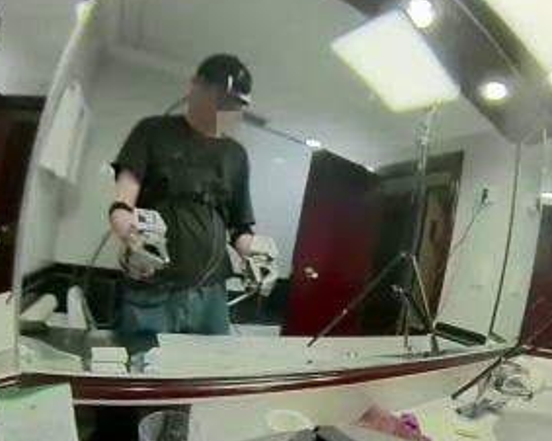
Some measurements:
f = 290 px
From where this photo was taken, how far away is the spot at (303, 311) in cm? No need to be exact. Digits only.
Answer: 192
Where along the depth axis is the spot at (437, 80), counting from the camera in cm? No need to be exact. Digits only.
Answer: 92
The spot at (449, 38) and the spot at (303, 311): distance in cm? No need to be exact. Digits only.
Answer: 170
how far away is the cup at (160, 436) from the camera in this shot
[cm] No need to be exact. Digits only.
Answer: 31
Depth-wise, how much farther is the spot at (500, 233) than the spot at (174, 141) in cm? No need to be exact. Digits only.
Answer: 32
